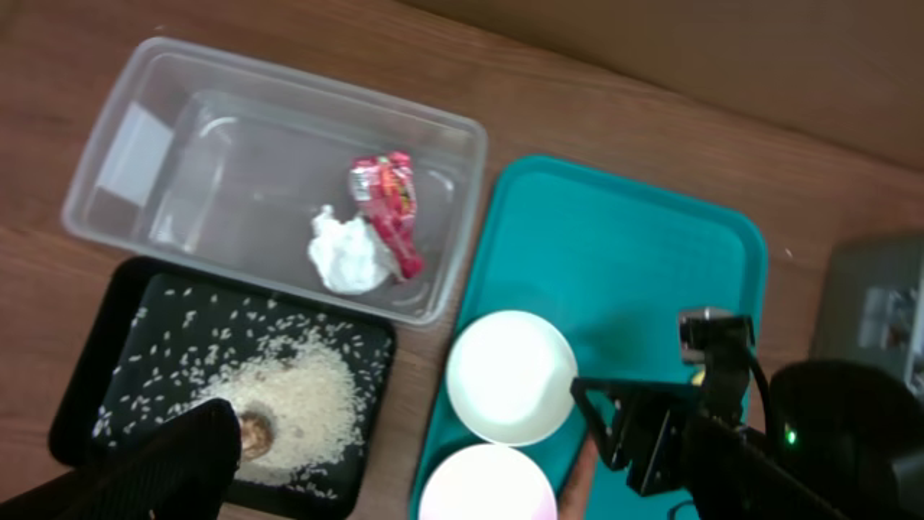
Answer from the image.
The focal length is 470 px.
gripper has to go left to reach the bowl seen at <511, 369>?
no

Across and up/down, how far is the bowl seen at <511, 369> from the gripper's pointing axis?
0.046 metres to the right, 0.222 metres down

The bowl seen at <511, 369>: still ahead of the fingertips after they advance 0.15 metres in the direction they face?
yes

